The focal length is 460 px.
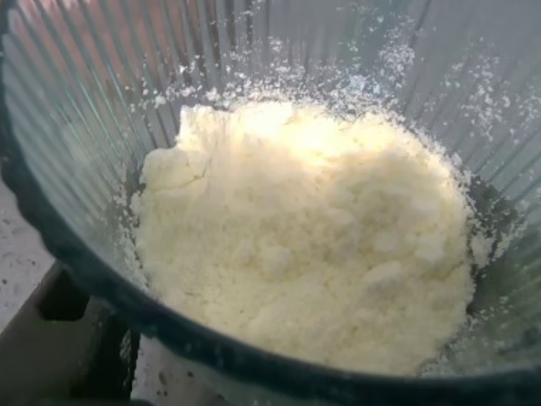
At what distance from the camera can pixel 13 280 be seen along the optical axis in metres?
0.16

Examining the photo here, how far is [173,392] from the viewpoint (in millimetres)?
143

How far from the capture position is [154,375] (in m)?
0.14

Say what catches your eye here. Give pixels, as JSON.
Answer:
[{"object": "cup", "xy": [382, 156]}]

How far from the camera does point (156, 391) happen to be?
0.469ft
